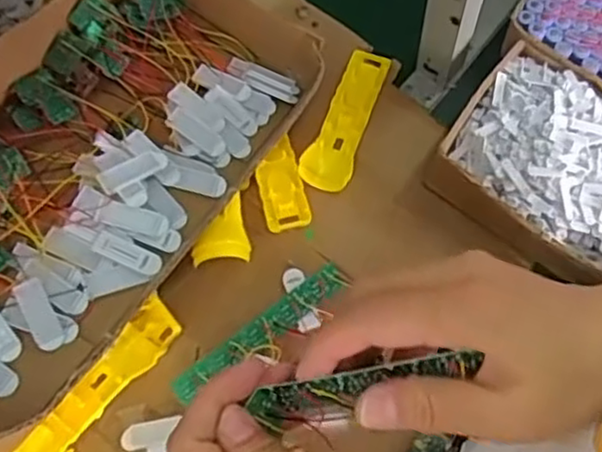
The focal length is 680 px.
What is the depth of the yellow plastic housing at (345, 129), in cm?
71.8
